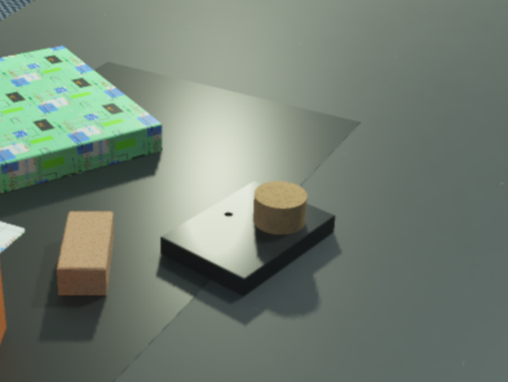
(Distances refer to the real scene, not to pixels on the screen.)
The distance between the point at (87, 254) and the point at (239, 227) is 3.7 inches.
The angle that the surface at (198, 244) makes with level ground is 0°.
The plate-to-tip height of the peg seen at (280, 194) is 0.7 inches.
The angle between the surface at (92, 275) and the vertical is 3°.
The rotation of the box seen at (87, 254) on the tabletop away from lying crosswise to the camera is 86°.
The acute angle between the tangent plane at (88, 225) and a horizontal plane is 0°.
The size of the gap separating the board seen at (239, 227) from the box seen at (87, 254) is 1.1 inches.
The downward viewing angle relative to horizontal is 30°.
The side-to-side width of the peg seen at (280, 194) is 1.2 inches.
